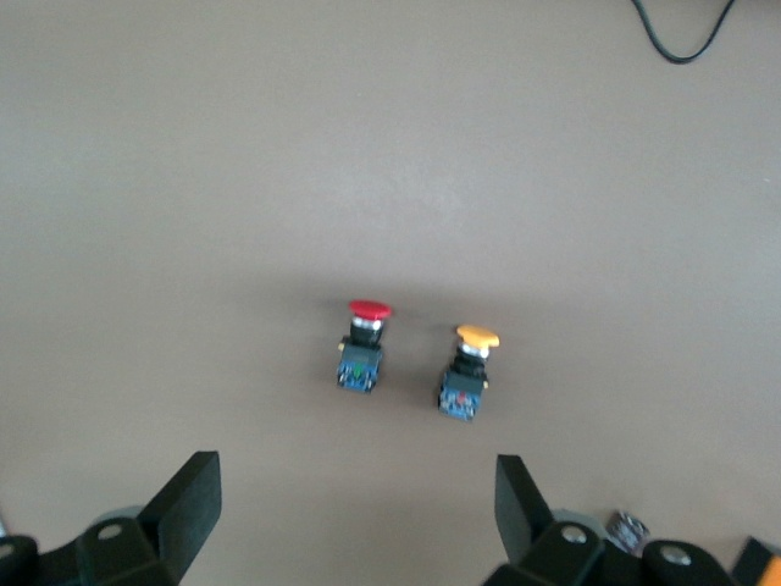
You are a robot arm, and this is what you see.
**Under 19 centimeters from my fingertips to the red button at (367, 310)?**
No.

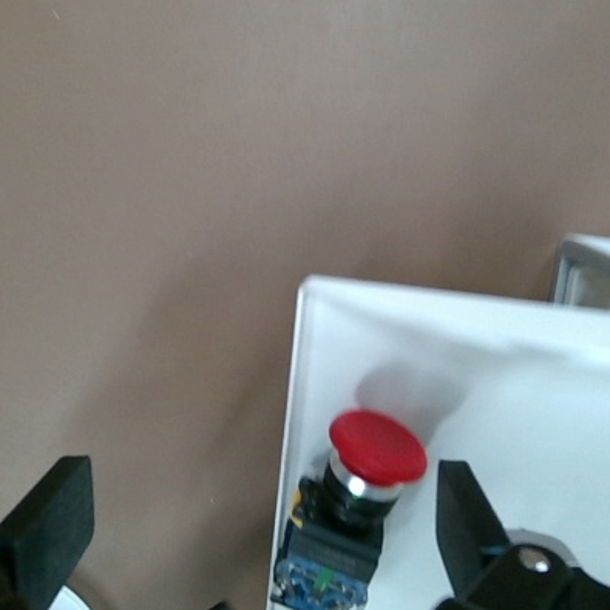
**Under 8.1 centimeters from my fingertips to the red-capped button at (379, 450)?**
Yes.

